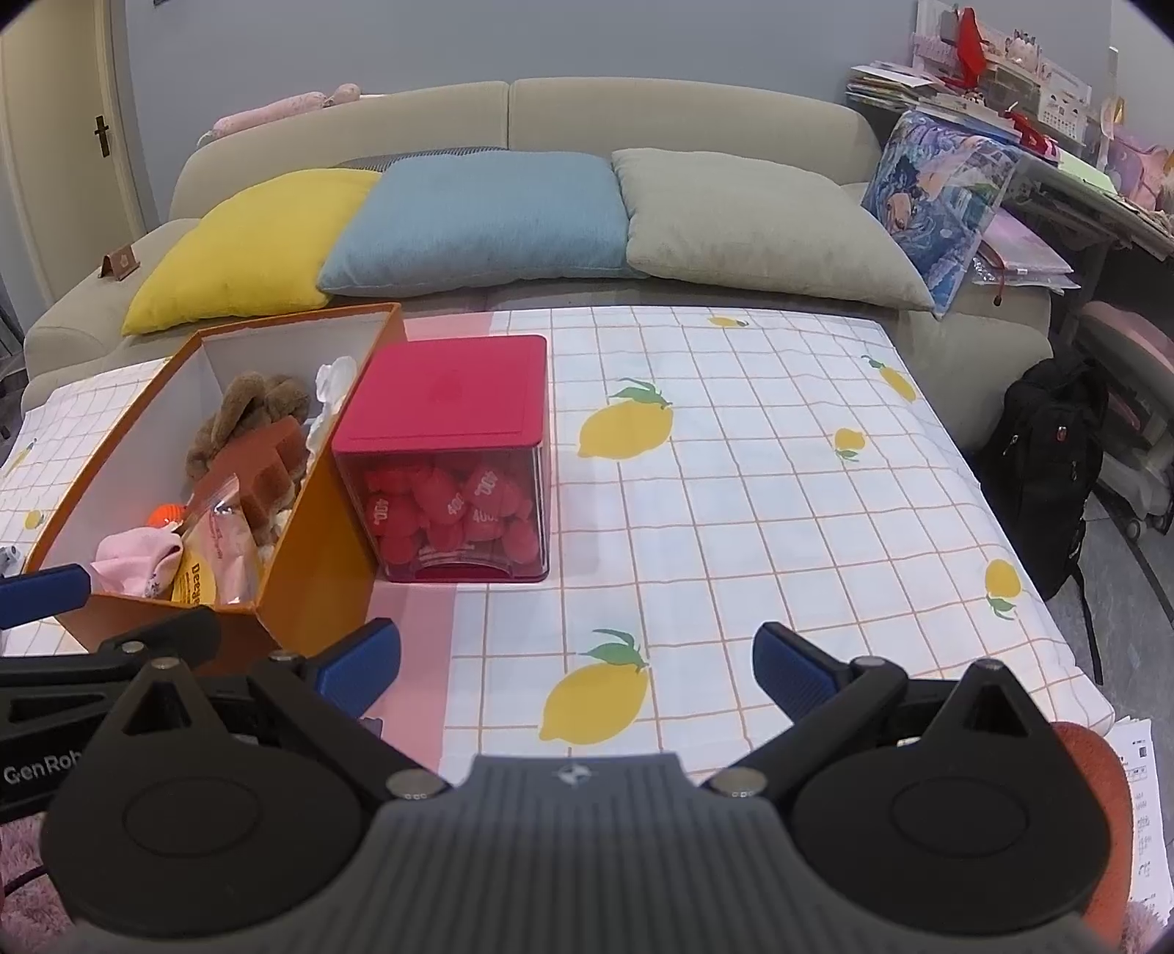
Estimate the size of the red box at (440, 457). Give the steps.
True size ~ 16.1 cm
Endpoints: (437, 340), (444, 580)
Size in pixels = sqrt((444 - 437)**2 + (580 - 340)**2) = 240 px
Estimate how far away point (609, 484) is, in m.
0.428
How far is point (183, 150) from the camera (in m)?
1.143
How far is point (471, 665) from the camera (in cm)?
31.7
